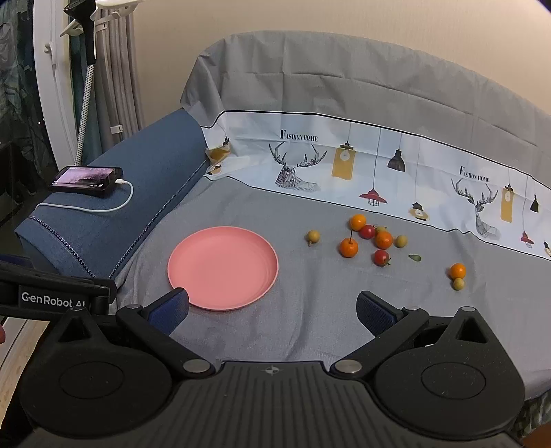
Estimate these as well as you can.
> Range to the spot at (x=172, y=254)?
0.452 m.
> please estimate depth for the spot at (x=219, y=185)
0.667 m.
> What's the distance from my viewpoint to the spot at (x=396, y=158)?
0.714 m.
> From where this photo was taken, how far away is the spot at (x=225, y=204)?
0.619 m.
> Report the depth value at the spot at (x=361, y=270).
0.487 m.
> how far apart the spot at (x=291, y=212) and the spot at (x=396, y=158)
0.394 m.
